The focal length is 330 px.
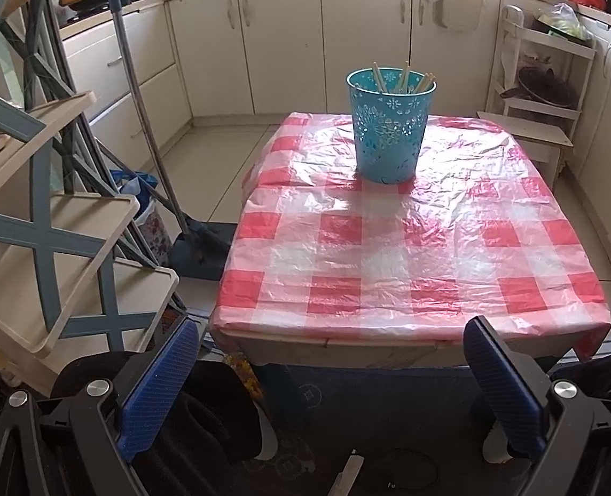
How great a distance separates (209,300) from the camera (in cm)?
91.5

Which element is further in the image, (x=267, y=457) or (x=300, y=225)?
(x=267, y=457)

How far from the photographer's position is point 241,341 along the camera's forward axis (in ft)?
1.159

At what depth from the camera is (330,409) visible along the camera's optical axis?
66.6cm

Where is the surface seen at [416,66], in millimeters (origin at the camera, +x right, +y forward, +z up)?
(467, 1191, 773)

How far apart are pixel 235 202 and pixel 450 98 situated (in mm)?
1034

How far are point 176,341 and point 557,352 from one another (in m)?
0.433

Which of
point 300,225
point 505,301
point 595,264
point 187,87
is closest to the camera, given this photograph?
point 505,301

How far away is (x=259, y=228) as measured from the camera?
45.3 cm

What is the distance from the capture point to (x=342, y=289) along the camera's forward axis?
37.1 cm

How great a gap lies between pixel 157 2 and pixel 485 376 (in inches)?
67.16

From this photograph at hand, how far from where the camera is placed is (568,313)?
0.295 meters

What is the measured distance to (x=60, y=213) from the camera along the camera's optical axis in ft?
1.371

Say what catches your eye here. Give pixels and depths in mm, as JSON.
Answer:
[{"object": "checked counter", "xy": [406, 254], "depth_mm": 404}, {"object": "blue cup", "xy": [391, 126], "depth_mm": 424}, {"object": "mop", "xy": [145, 115], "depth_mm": 575}]

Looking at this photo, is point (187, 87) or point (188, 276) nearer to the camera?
point (188, 276)

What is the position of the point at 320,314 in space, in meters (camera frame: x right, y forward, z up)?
(0.016, 0.348, -0.071)

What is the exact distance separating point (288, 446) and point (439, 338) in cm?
48.5

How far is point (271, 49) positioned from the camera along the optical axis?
1.274 metres
